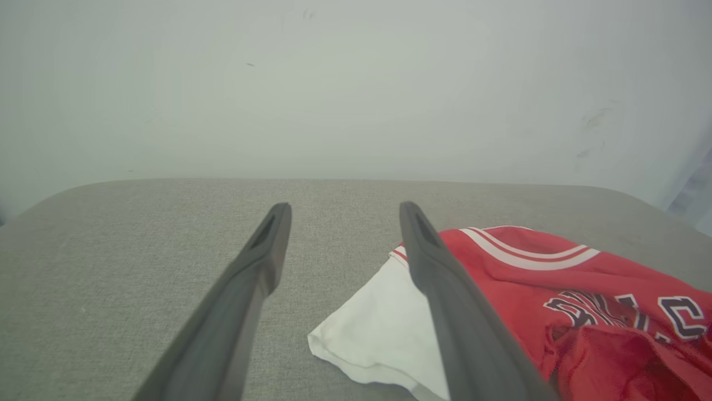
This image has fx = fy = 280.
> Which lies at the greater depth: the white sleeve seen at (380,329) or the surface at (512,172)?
The surface at (512,172).
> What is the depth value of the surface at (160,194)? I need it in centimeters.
39 cm.
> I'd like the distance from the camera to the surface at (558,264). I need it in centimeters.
26 cm.
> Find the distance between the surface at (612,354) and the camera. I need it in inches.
7 in.
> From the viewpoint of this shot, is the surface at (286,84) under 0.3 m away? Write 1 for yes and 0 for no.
0
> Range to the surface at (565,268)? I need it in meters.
0.26 m.
